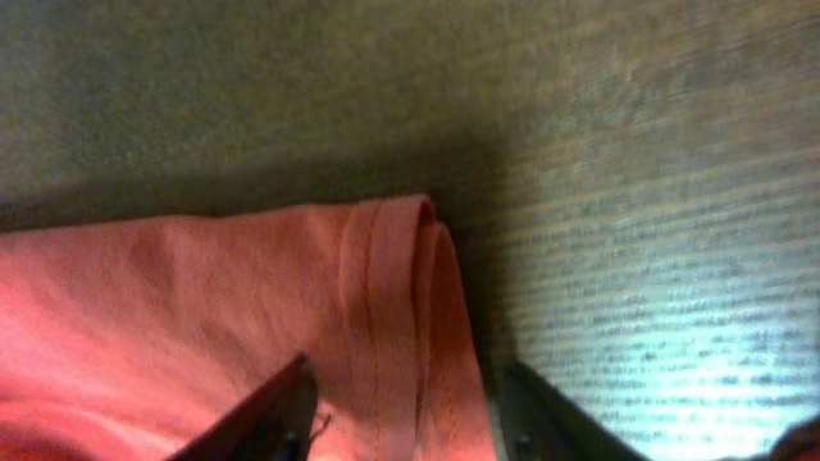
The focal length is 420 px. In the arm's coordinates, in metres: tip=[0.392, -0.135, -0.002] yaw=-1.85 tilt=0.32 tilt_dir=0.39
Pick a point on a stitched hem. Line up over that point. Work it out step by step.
Stitched hem: at (399, 282)
Going straight down, the gripper lands at: (405, 381)
Gap right in the image ≈ -0.001 m
Gap up in the image ≈ 0.025 m
Image right, in the arm's axes = (cos(yaw), sin(yaw)) = (cos(-1.85), sin(-1.85)) = (-0.276, -0.961)
Image up, in the arm's axes = (-sin(yaw), cos(yaw)) = (0.961, -0.276)
Move = gap right × image right + gap up × image up = -0.001 × (-0.276, -0.961) + 0.025 × (0.961, -0.276) = (0.024, -0.006) m
Target = tip + move = (0.392, -0.135) + (0.024, -0.006) = (0.416, -0.141) m
Distance to move = √(0.024² + (-0.006)²) = 0.025 m
Already lined up (within 0.02 m)? 0.025 ≥ 0.02, so no
